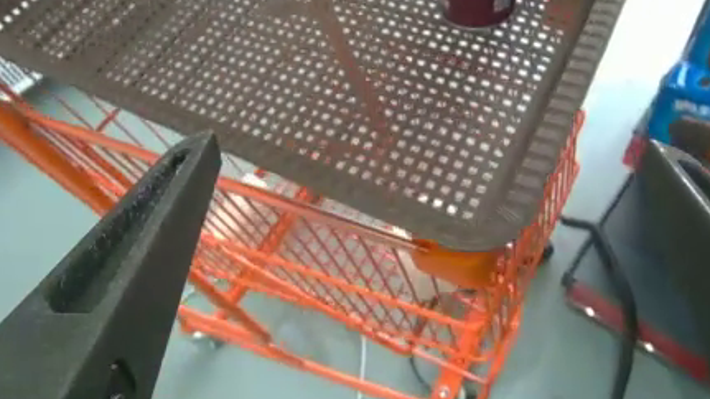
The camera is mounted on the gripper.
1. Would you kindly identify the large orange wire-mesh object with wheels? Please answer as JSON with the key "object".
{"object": "shopping cart"}
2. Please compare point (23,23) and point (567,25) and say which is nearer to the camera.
point (567,25)
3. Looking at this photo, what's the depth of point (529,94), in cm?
about 39.9 centimetres
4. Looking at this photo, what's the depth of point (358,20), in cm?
about 47.0 centimetres
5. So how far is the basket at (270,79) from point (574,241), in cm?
about 83.9 centimetres
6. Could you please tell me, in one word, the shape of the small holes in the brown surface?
Square
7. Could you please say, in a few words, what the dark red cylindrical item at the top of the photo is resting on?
The brown perforated tray
